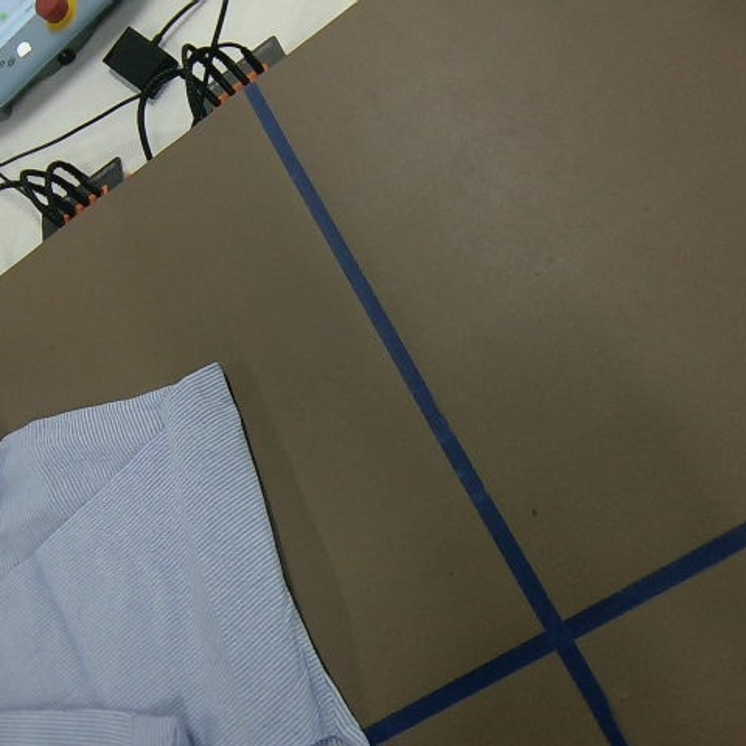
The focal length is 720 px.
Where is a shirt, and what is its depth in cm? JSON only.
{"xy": [148, 606], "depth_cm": 43.2}
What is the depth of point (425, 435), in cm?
40.3
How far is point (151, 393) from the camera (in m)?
0.47
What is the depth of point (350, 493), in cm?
41.1
